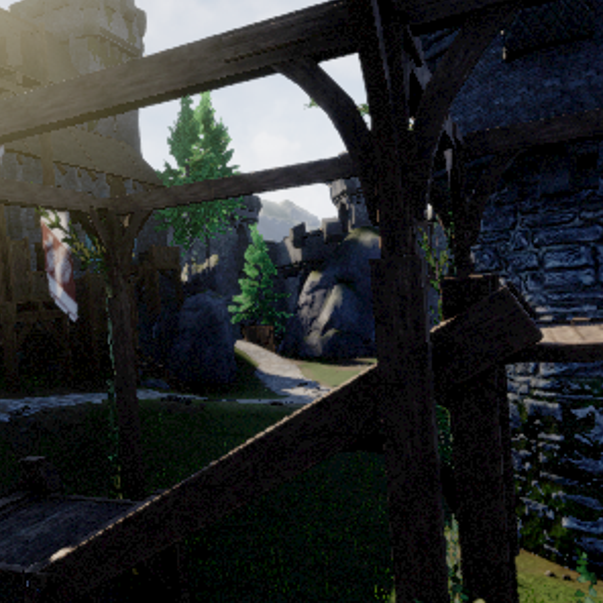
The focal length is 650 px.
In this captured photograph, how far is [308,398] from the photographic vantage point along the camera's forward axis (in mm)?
35333

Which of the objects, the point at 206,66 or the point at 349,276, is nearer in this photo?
the point at 206,66

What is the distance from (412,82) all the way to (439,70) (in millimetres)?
1384

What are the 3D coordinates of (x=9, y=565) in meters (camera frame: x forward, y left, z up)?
(7.92, 3.87, -3.49)

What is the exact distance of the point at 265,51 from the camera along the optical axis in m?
5.09

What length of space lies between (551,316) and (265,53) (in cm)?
1018

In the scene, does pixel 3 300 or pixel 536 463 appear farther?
pixel 3 300

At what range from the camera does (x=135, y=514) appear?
23.0 ft

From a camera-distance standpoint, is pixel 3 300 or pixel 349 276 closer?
pixel 3 300

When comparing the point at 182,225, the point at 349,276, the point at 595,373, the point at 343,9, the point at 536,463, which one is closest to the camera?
the point at 343,9

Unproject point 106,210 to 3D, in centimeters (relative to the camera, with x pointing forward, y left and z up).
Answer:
(1206, 377, 176)

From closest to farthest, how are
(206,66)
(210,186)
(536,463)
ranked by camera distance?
(206,66) → (210,186) → (536,463)

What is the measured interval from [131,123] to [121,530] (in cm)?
4566

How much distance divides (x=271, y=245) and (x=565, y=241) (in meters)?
59.1

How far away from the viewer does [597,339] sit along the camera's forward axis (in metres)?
6.48

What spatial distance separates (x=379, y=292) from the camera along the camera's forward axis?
4919 millimetres

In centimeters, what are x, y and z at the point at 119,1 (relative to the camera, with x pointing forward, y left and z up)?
(4580, 1331, 2170)

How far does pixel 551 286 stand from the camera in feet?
45.1

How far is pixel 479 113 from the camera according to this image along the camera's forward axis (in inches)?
561

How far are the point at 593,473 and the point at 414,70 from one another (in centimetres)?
1015

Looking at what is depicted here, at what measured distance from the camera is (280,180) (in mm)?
11144

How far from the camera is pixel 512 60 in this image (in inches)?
526

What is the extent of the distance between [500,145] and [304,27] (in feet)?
19.3
